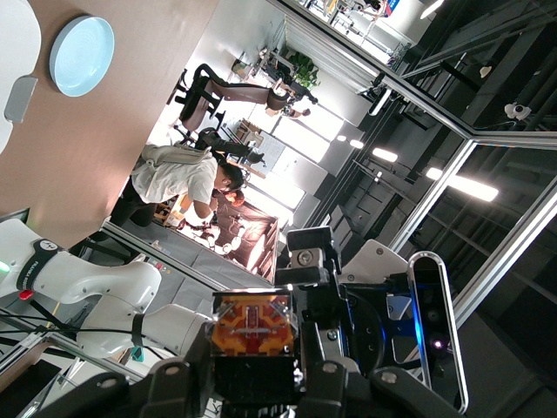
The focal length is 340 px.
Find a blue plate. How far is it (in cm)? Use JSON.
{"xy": [82, 52], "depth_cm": 73.5}
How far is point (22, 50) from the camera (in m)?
0.403
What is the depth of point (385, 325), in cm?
23.5
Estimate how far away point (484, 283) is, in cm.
89.7
